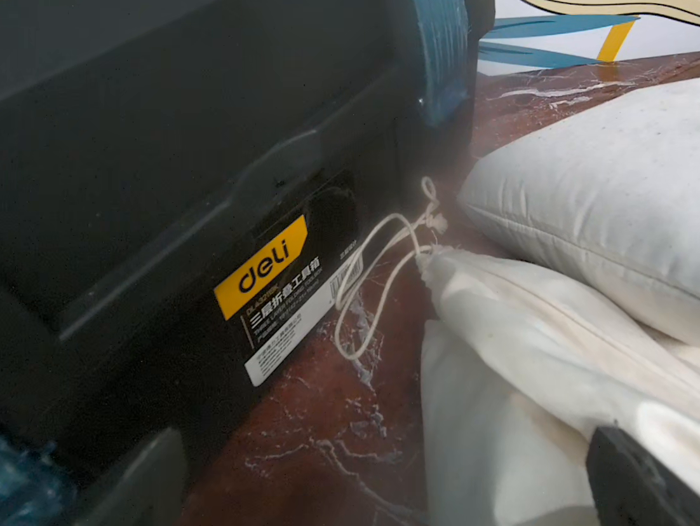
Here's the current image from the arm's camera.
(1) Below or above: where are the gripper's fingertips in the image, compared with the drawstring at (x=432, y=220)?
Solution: below
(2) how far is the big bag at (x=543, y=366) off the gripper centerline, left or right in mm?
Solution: right 44
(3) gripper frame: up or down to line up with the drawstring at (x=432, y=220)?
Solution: down
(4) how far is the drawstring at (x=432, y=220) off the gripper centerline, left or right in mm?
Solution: right 33
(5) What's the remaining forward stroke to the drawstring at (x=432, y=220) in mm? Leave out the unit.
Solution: 190
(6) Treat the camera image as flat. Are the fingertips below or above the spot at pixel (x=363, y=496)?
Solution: above
